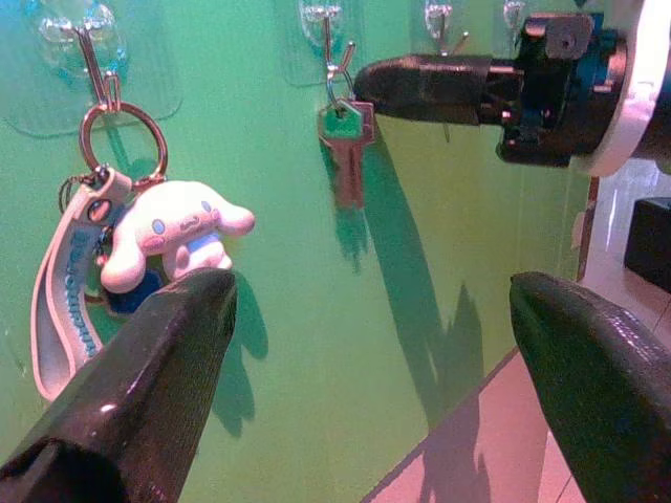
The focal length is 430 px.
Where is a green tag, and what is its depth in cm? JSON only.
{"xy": [341, 123], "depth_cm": 19.4}
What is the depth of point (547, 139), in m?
0.174
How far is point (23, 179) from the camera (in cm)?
12.5
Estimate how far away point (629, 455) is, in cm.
6.4
